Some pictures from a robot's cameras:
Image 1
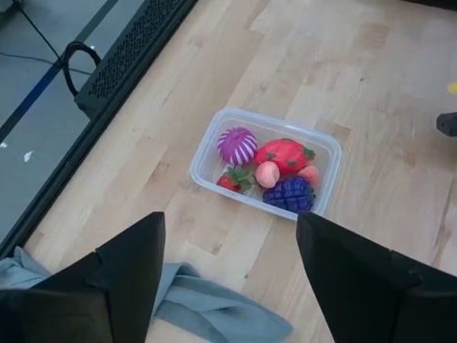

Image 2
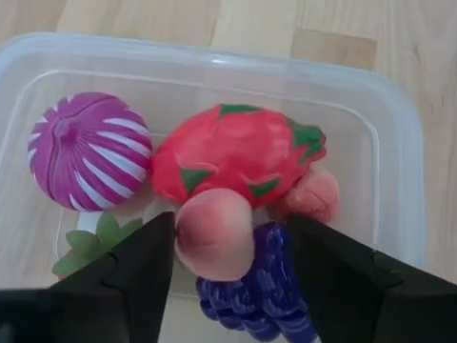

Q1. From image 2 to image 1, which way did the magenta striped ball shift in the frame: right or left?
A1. right

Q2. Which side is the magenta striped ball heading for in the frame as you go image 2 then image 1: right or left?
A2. right

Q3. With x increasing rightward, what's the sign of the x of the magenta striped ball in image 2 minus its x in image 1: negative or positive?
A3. negative

